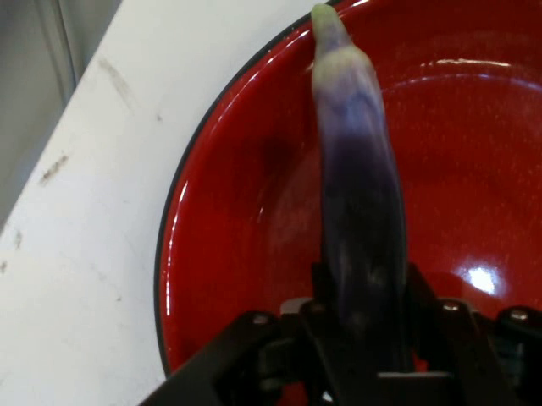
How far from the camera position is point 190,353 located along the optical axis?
0.207 metres

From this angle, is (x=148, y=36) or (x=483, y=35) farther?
(x=148, y=36)

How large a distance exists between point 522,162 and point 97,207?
0.190m

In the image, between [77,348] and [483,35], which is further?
[77,348]

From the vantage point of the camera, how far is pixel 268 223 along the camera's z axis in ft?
0.745

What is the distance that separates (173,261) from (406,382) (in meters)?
0.122

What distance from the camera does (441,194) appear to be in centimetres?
21.7

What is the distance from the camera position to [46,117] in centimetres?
55.7

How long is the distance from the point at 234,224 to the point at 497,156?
0.114 meters

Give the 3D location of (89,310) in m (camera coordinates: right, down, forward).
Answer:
(-0.087, 0.052, 0.245)

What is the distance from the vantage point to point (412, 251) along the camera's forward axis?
21.9 centimetres

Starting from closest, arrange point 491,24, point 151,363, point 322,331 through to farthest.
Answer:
1. point 322,331
2. point 491,24
3. point 151,363

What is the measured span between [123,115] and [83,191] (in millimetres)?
42

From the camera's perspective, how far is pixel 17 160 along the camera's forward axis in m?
0.548

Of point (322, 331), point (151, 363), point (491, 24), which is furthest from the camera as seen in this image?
point (151, 363)

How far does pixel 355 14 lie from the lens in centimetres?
19.5

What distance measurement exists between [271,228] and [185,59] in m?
0.090

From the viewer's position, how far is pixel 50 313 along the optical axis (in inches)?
9.79

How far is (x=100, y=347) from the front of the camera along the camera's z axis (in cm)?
24.3

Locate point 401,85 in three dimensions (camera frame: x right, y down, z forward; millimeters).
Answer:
(55, -50, 219)

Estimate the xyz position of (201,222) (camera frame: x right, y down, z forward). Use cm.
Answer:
(-2.9, 0.9, 21.4)

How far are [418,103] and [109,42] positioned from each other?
0.148 meters

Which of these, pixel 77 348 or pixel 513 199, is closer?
pixel 513 199
